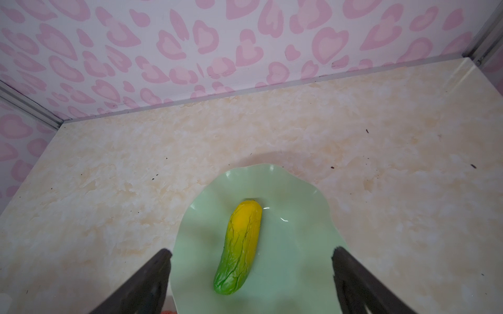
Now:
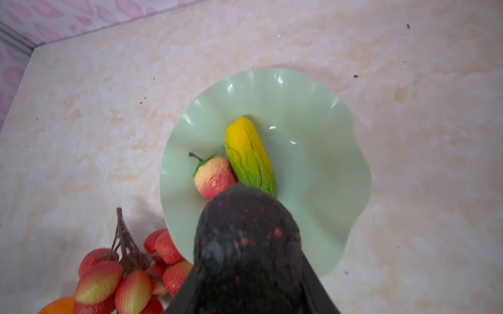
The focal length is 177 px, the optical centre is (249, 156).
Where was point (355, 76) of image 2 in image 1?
[332, 167]
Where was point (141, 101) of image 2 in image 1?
[153, 177]
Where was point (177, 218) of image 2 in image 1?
[183, 303]
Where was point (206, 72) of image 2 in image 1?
[212, 155]
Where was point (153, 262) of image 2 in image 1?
out of view
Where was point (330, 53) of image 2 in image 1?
[311, 147]
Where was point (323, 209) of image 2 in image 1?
[314, 294]
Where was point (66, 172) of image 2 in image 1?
[71, 244]
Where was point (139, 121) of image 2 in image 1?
[150, 196]
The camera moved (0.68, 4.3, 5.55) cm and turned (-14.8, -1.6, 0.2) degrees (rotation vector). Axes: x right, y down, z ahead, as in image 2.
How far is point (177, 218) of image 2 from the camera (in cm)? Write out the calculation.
Same point in image 1: (183, 303)
Lens distortion: small, but non-square pixels can throw off triangulation
Depth by eye ≈ 19.9 cm
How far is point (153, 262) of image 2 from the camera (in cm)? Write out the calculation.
Same point in image 1: out of view, so can't triangulate
Depth by eye ≈ 24.3 cm
